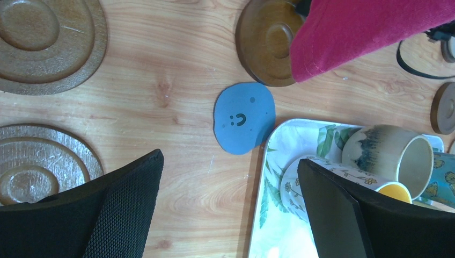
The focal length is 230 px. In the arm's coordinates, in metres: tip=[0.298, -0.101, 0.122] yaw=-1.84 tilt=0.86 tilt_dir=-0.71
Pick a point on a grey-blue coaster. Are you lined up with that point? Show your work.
Grey-blue coaster: at (243, 113)
Where the gripper would land, going straight down: (185, 136)
Offset right in the image ≈ 0.070 m
Offset up in the image ≈ 0.025 m
Image right, in the arm's axes = (cos(yaw), sin(yaw)) = (cos(-1.84), sin(-1.84)) = (-0.266, -0.964)
Image up, in the arm's axes = (-sin(yaw), cos(yaw)) = (0.964, -0.266)
Move = offset right × image right + offset up × image up = 0.070 × (-0.266, -0.964) + 0.025 × (0.964, -0.266) = (0.005, -0.074) m
New position = tip + move = (0.298, -0.101) + (0.005, -0.074) = (0.303, -0.175) m
Distance to move = √(0.005² + (-0.074)²) = 0.074 m
Lined up (within 0.02 m)? 0.074 ≥ 0.02, so no
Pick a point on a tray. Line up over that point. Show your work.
Tray: at (281, 236)
Where the gripper would land, going straight down: (185, 136)
Offset right in the image ≈ 0.139 m
Offset up in the image ≈ -0.151 m
Image right, in the arm's axes = (cos(yaw), sin(yaw)) = (cos(-1.84), sin(-1.84)) = (-0.266, -0.964)
Image up, in the arm's axes = (-sin(yaw), cos(yaw)) = (0.964, -0.266)
Move = offset right × image right + offset up × image up = 0.139 × (-0.266, -0.964) + (-0.151) × (0.964, -0.266) = (-0.183, -0.094) m
New position = tip + move = (0.298, -0.101) + (-0.183, -0.094) = (0.115, -0.195) m
Distance to move = √((-0.183)² + (-0.094)²) = 0.206 m
Lined up before the move (within 0.02 m)? 0.206 ≥ 0.02, so no
